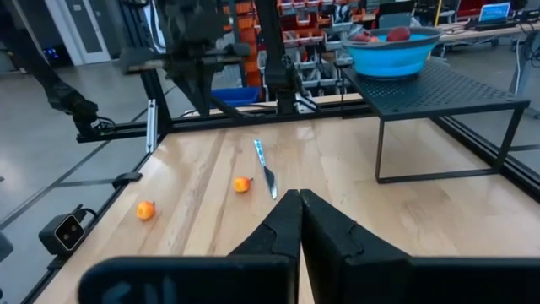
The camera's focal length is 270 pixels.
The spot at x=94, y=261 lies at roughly 0.404m from the camera.
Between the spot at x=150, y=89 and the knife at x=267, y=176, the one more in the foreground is the knife at x=267, y=176.
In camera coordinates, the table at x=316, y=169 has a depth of 0.554m.
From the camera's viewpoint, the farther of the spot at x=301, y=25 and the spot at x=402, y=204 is the spot at x=301, y=25.
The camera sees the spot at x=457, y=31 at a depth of 2.126m.
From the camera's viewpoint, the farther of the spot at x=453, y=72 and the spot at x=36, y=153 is the spot at x=36, y=153.
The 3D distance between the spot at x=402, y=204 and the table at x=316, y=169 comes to 0.174m.
